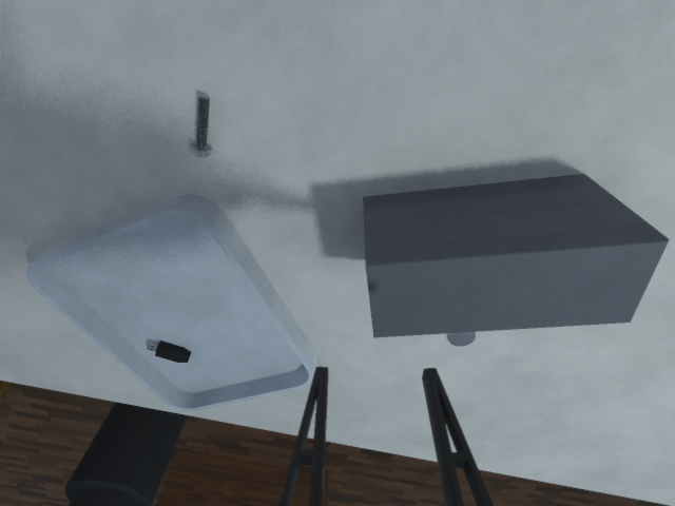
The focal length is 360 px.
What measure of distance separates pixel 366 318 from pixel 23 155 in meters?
0.21

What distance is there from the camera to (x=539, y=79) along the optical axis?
0.15 meters

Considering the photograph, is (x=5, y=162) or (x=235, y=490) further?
(x=235, y=490)

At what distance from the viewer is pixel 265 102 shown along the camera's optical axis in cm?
16.2

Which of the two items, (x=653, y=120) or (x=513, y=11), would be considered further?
(x=653, y=120)

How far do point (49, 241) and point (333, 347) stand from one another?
0.618 feet

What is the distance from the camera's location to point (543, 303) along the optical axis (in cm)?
14.6

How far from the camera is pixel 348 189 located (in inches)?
7.27

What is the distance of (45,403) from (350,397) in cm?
206.1

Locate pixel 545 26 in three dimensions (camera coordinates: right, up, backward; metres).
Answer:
(0.082, 0.089, -0.141)

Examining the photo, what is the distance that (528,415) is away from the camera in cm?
29.6

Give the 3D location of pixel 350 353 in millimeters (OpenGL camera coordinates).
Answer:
(10, -73, -260)

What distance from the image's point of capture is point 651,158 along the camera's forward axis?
16.9 cm

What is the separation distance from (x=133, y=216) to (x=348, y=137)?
4.82 inches

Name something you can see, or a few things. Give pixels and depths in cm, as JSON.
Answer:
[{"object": "plug", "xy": [170, 351], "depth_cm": 25.2}, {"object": "bolt", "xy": [201, 129], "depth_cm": 16.3}, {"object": "block", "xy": [505, 257], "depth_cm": 13.4}, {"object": "coin", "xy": [461, 338], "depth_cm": 24.3}]

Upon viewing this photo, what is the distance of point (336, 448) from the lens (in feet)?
6.02

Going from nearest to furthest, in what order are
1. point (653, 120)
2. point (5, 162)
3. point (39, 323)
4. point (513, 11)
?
point (513, 11) < point (653, 120) < point (5, 162) < point (39, 323)

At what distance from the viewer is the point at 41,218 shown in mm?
203
